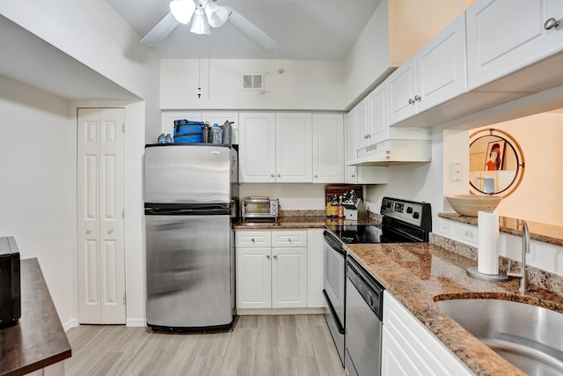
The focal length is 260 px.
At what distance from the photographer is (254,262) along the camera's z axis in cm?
269

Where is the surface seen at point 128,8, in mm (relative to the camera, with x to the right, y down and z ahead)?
(-1221, -1435, 2066)

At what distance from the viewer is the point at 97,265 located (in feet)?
8.40

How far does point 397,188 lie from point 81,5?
2.86 meters

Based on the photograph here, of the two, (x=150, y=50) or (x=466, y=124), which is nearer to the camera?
(x=466, y=124)

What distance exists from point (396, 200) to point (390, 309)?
1422mm

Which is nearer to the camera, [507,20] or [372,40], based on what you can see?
[507,20]

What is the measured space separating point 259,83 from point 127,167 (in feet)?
5.41

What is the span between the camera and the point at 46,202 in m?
2.29

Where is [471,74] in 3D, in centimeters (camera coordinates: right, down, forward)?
(83, -50, 113)

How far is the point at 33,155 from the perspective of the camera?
2.17m

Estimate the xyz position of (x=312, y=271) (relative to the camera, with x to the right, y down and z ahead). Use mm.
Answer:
(330, 882, 2727)

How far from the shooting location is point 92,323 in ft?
8.41

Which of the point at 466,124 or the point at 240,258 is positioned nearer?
the point at 466,124

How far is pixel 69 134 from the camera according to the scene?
2533mm

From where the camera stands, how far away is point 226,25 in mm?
2293

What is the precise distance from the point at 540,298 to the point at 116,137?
10.5 ft

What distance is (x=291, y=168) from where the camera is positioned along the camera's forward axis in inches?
119

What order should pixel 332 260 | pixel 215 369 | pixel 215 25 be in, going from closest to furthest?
1. pixel 215 25
2. pixel 215 369
3. pixel 332 260

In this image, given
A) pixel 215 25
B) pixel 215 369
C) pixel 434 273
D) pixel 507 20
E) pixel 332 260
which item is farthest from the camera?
pixel 332 260

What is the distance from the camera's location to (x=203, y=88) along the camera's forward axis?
9.58ft

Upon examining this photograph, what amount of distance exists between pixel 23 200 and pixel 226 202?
1.60 meters

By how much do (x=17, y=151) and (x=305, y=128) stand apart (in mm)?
2605
